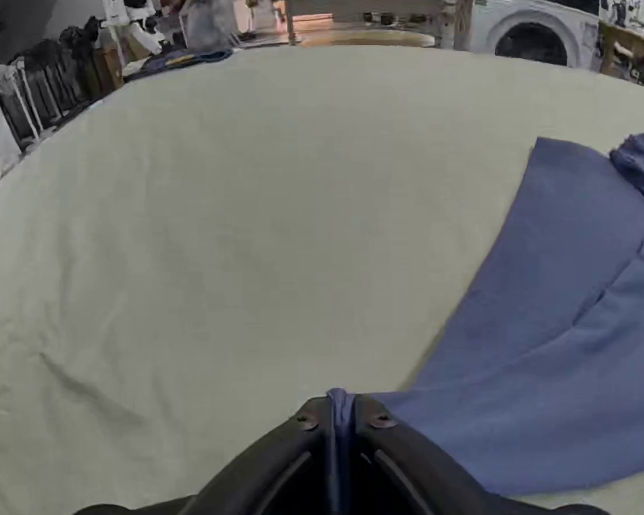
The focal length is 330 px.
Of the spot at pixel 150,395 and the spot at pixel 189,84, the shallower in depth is the spot at pixel 150,395.
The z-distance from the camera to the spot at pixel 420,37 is 1.412 m.
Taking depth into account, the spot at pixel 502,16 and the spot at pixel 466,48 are 0.224 m apart.
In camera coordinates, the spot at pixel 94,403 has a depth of 0.169 m.
